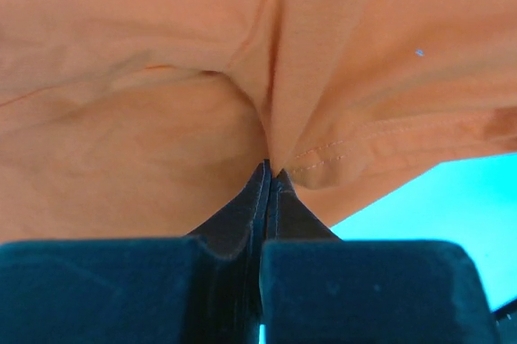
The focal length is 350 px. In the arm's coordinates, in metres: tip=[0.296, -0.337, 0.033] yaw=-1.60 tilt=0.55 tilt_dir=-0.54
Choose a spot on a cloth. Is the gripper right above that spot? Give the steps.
Cloth: at (362, 49)
Where the gripper would land: (263, 162)
Error right in the picture ≈ 0.044 m
Error up in the picture ≈ 0.048 m
Picture right, in the arm's axes = (cos(yaw), sin(yaw)) = (cos(-1.60), sin(-1.60)) = (-0.029, -1.000)
Picture up, in the arm's axes = (-sin(yaw), cos(yaw)) = (1.000, -0.029)
Move = error right * picture right + error up * picture up = 0.044 * (-0.029, -1.000) + 0.048 * (1.000, -0.029) = (0.047, -0.045) m
Target = tip + move = (0.296, -0.337) + (0.047, -0.045) = (0.343, -0.382) m
Length of the move = sqrt(0.047^2 + (-0.045)^2) = 0.065 m
Lined up (within 0.02 m)? 0.065 >= 0.02, so no
